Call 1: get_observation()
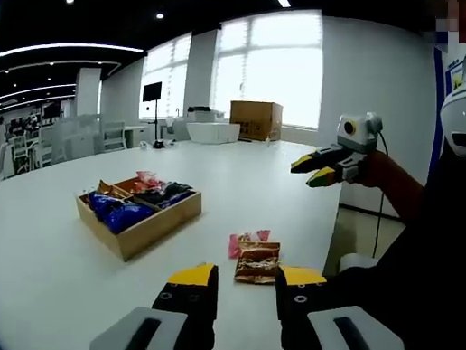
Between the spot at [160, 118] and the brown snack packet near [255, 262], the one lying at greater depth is the spot at [160, 118].
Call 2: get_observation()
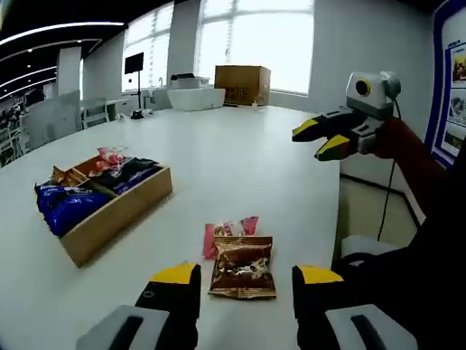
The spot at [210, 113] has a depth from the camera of 1.08 m.
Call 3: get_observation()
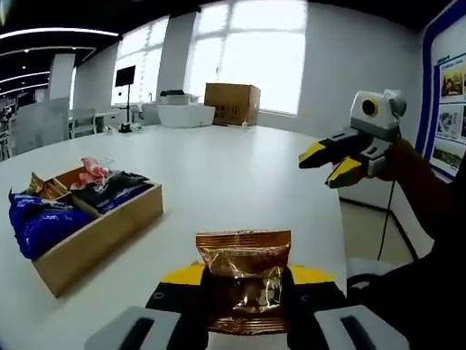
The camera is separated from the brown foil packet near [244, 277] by 0.10 m.
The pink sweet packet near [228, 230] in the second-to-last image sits 0.21 m from the camera.
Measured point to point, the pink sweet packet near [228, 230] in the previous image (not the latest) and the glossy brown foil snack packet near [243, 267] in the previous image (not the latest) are 0.05 m apart.
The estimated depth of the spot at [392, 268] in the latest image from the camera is 0.25 m.
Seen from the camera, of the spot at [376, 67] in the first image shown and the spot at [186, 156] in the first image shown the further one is the spot at [376, 67] in the first image shown.
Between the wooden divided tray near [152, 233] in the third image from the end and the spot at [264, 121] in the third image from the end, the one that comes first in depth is the wooden divided tray near [152, 233] in the third image from the end.
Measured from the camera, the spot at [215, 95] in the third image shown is 1.69 m away.
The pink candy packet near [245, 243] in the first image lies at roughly 0.27 m from the camera.
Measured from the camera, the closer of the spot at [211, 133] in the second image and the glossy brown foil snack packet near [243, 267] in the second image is the glossy brown foil snack packet near [243, 267] in the second image.
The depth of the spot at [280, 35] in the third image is 1.88 m.
